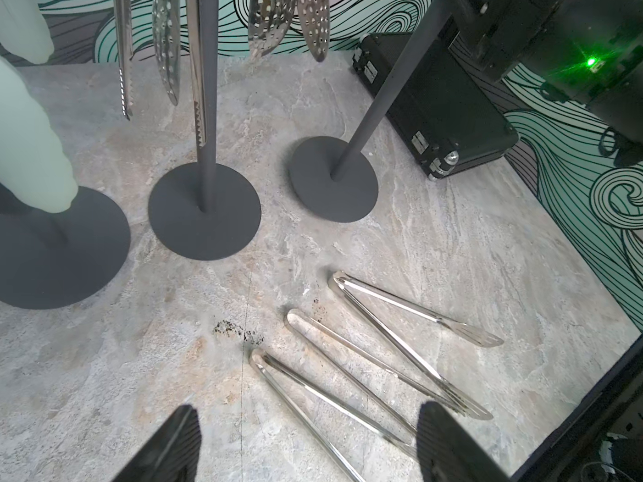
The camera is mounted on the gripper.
Q1. State the gripper-frame displacement from the fingertips to the pole near 437,15. (in mm)
A1. 112 mm right, then 128 mm up, then 256 mm forward

